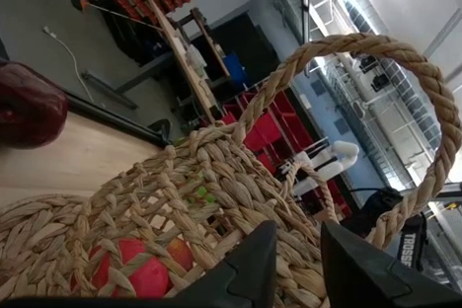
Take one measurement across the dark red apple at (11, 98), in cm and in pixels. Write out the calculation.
Real size ≈ 7.2 cm
Edge pixels: (11, 62), (11, 146)
Apparent size = 146 − 62 = 84 px
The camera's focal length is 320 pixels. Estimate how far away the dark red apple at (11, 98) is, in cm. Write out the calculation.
Distance from the camera = focal length × real size / apparent size = 320 × 7.2 / 84 = 27.4 cm
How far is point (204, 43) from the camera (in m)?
3.533
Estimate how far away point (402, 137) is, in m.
4.049
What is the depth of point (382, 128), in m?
4.188
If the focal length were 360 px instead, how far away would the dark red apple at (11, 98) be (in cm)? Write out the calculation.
Distance from the camera = focal length × real size / apparent size = 360 × 7.2 / 84 = 30.9 cm
